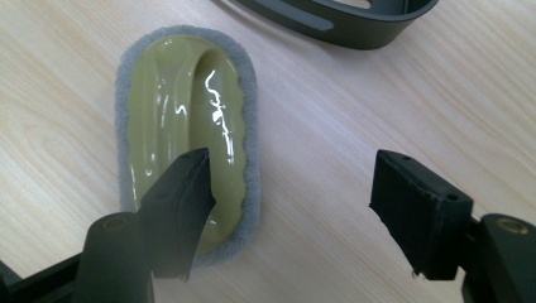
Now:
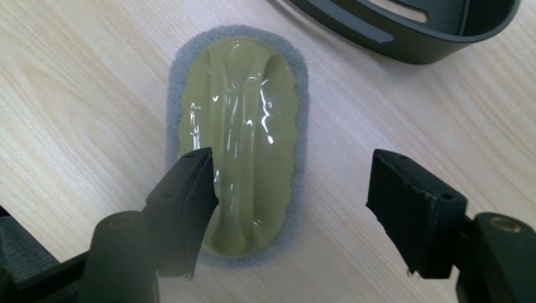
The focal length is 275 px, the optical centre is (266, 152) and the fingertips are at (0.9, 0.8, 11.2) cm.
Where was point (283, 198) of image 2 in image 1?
[237, 192]
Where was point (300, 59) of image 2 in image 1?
[242, 53]
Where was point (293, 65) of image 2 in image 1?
[236, 59]
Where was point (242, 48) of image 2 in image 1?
[174, 44]
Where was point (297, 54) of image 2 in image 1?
[239, 48]
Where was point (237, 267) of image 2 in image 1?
[199, 266]
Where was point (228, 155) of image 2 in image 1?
[163, 152]
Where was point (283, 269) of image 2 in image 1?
[250, 265]
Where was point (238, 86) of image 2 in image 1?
[168, 81]
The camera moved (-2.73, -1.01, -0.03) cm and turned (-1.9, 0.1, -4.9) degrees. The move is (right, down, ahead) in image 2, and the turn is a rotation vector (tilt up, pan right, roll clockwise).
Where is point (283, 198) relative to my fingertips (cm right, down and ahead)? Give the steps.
Match in image 1: (237, 192)
Lens distortion: small
Corrected for the turn = (237, 192) rotated by (1.9, -0.1, 4.9) degrees = (234, 180)
Disparity in x = 234 - 283 = -49 px
Pixels from centre = 234 - 266 = -32 px
Depth = (focal length · move right - pixels from centre · move ahead) / disparity = (275 · (-2.73) - (-32) · (-0.03)) / (-49) = (-750.75 - 0.96) / (-49) = -751.71 / (-49) = 15.3 cm
Right of the camera = (x - centre x) · depth / focal length = (283 - 266) · 15.3 / 275 = 0.9 cm
Down from the camera = (y - centre y) · depth / focal length = (198 - 152) · 15.3 / 275 = 2.6 cm
Offset = (right, down, depth) - fingertips = (0.9, 2.6, 15.3) - (0.9, 0.8, 11.2) = (0.0, 1.8, 4.1) cm
Between the fingers? no
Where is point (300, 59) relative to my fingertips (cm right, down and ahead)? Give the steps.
Match in image 1: (242, 53)
Lens distortion: small
Corrected for the turn = (242, 53) rotated by (1.9, -0.1, 4.9) degrees = (250, 41)
Disparity in x = 250 - 300 = -50 px
Pixels from centre = 250 - 266 = -16 px
Depth = (focal length · move right - pixels from centre · move ahead) / disparity = (275 · (-2.73) - (-16) · (-0.03)) / (-50) = (-750.75 - 0.48) / (-50) = -751.23 / (-50) = 15.0 cm
Right of the camera = (x - centre x) · depth / focal length = (300 - 266) · 15.0 / 275 = 1.9 cm
Down from the camera = (y - centre y) · depth / focal length = (59 - 152) · 15.0 / 275 = -5.1 cm
Offset = (right, down, depth) - fingertips = (1.9, -5.1, 15.0) - (0.9, 0.8, 11.2) = (1.0, -5.9, 3.8) cm
Between the fingers? no
